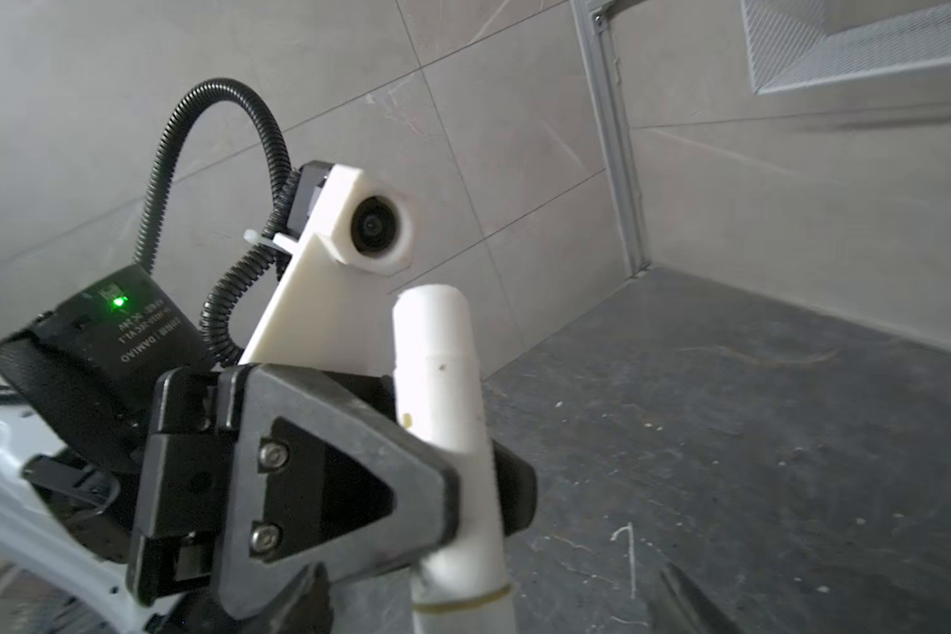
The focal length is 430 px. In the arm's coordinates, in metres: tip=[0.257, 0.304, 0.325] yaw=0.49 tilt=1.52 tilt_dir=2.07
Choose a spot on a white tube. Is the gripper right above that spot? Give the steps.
White tube: pixel (465, 632)
Going straight down, the gripper lands at: (504, 621)
Error right in the image ≈ -0.009 m
Error up in the image ≈ -0.002 m
Image right, in the arm's axes = (cos(yaw), sin(yaw)) = (cos(0.49), sin(0.49)) = (0.882, 0.471)
Image up, in the arm's axes = (-sin(yaw), cos(yaw)) = (-0.471, 0.882)
Move = error right × image right + error up × image up = -0.009 × (0.882, 0.471) + (-0.002) × (-0.471, 0.882) = (-0.007, -0.006) m
Target = tip + move = (0.257, 0.304) + (-0.007, -0.006) = (0.250, 0.298) m
Length of the move = √((-0.007)² + (-0.006)²) = 0.009 m
Lined up (within 0.02 m)? 0.009 < 0.02, so yes
